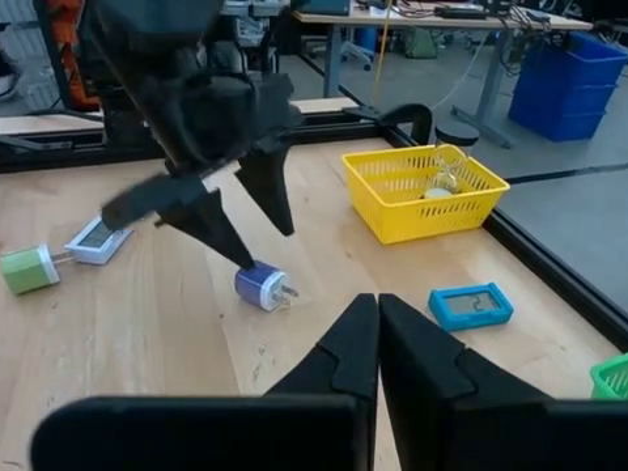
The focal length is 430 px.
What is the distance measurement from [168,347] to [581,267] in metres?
1.81

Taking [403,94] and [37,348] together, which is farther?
[403,94]

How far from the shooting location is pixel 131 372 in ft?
1.00

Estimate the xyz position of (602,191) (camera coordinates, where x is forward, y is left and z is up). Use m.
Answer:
(2.210, -1.564, 0.238)

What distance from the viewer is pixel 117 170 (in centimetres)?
53.6

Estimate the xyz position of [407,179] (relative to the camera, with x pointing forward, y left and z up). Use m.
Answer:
(0.510, -0.114, 0.067)

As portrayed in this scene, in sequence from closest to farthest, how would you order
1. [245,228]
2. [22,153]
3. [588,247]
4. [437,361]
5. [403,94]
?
[437,361], [245,228], [22,153], [588,247], [403,94]

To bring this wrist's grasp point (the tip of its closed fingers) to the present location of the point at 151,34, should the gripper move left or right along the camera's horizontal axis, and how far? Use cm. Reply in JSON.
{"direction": "left", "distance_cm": 10.7}

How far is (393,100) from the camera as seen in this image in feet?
9.82

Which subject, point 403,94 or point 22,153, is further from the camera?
point 403,94

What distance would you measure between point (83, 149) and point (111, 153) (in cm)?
3.2

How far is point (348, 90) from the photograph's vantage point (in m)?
3.13

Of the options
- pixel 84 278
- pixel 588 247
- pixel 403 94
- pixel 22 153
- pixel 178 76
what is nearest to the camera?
pixel 178 76

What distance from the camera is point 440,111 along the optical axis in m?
2.94

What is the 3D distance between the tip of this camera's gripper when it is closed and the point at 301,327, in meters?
0.24

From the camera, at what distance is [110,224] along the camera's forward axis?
28.4cm

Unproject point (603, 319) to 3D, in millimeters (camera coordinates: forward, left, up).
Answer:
(344, -245, -71)

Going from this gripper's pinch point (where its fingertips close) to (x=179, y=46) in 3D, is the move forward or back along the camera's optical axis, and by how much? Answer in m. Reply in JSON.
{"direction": "forward", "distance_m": 0.155}

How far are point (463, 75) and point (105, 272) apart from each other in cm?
377.0

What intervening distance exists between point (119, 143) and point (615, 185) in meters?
2.59

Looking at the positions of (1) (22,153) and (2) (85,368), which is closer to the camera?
(2) (85,368)

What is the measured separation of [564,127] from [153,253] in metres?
2.96

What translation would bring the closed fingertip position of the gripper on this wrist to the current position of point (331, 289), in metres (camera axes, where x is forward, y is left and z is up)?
(0.273, 0.000, -0.030)

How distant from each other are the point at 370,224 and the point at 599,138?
3.12m

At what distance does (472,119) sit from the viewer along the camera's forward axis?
2.83 m

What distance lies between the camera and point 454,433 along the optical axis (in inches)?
2.12

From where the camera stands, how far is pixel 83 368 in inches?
12.04
